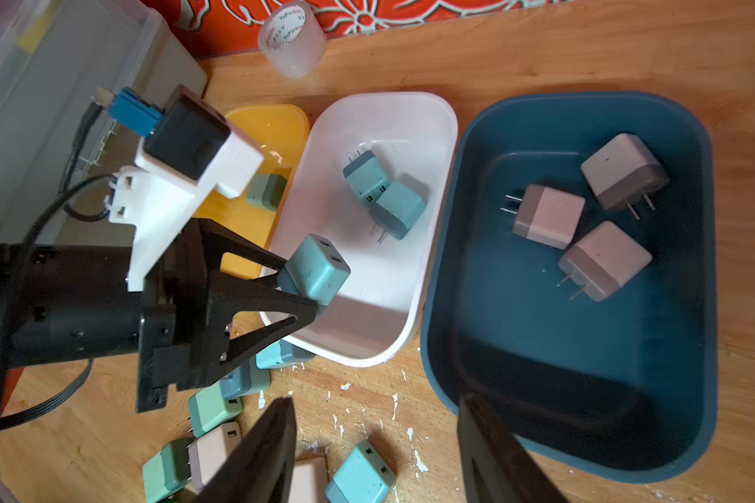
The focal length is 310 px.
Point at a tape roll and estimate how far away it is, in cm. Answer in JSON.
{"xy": [291, 35], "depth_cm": 49.5}
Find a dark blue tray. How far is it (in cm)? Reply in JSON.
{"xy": [564, 351], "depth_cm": 24.9}
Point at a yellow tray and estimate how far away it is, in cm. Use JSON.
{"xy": [274, 130], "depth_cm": 42.7}
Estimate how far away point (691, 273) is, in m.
0.195
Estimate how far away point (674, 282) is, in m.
0.212
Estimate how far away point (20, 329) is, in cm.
14.0
